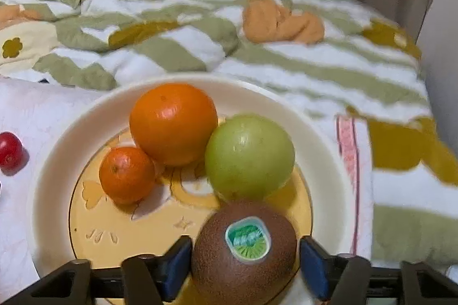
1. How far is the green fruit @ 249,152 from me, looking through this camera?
17.2 cm
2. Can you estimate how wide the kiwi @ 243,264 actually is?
4.9 cm
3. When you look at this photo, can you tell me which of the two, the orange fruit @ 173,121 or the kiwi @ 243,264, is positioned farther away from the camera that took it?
the orange fruit
